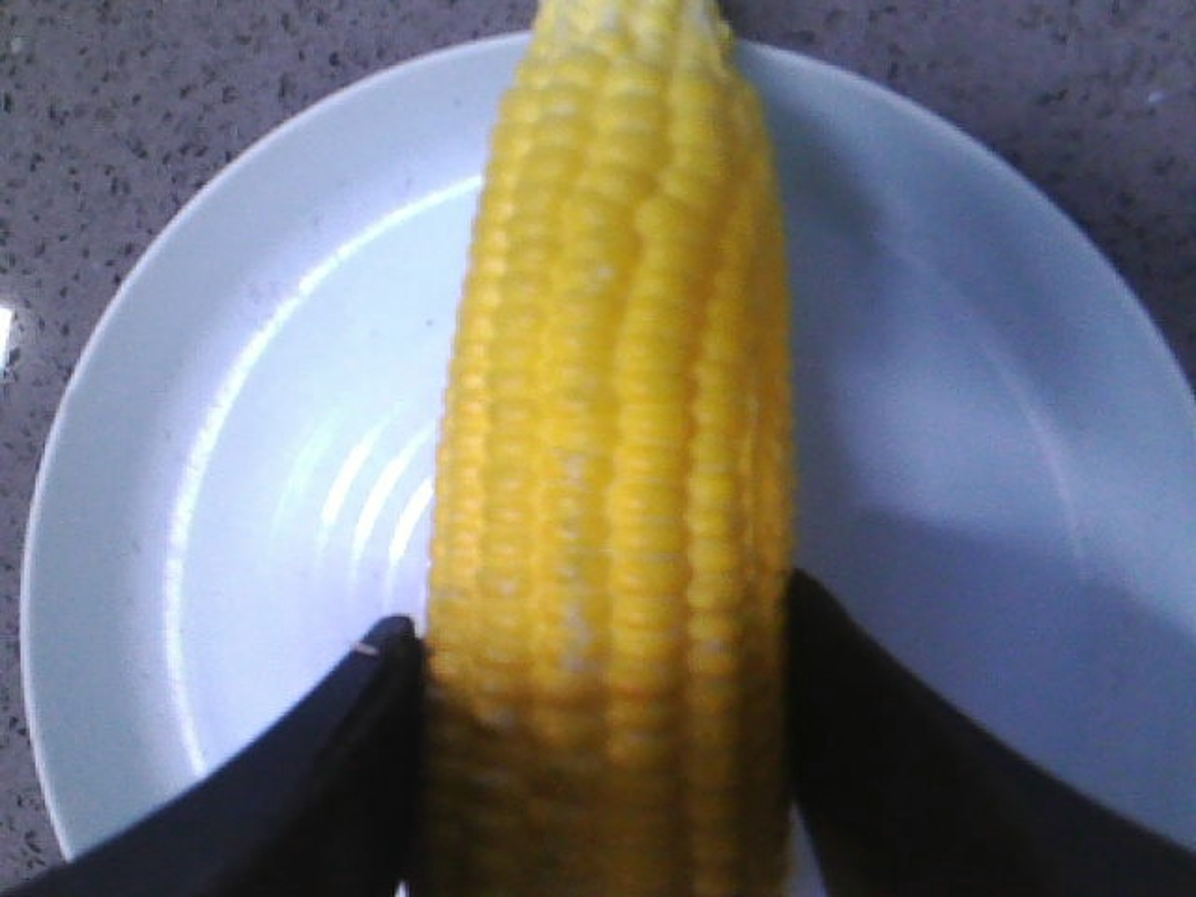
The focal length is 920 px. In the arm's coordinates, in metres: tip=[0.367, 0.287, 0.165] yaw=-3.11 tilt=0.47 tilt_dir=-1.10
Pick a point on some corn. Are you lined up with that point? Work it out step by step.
Corn: pixel (612, 527)
Where the gripper would land: (615, 679)
Gap right in the image ≈ 0.004 m
Gap up in the image ≈ 0.020 m
Image right, in the arm's axes = (cos(yaw), sin(yaw)) = (cos(-3.11), sin(-3.11)) = (-1.000, -0.032)
Image up, in the arm's axes = (-sin(yaw), cos(yaw)) = (0.032, -1.000)
Move = gap right × image right + gap up × image up = 0.004 × (-1.000, -0.032) + 0.020 × (0.032, -1.000) = (-0.003, -0.020) m
New position = tip + move = (0.367, 0.287) + (-0.003, -0.020) = (0.364, 0.267) m
Length of the move = √((-0.003)² + (-0.020)²) = 0.02022 m
Lined up (within 0.02 m)? 0.02022 ≥ 0.02, so no
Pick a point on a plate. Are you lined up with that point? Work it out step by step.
Plate: pixel (995, 402)
Where the gripper would land: (615, 679)
Gap right in the image ≈ 0.052 m
Gap up in the image ≈ 0.036 m
Image right, in the arm's axes = (cos(yaw), sin(yaw)) = (cos(-3.11), sin(-3.11)) = (-1.000, -0.032)
Image up, in the arm's axes = (-sin(yaw), cos(yaw)) = (0.032, -1.000)
Move = gap right × image right + gap up × image up = 0.052 × (-1.000, -0.032) + 0.036 × (0.032, -1.000) = (-0.051, -0.038) m
New position = tip + move = (0.367, 0.287) + (-0.051, -0.038) = (0.316, 0.249) m
Length of the move = √((-0.051)² + (-0.038)²) = 0.064 m
Lined up (within 0.02 m)? 0.064 ≥ 0.02, so no
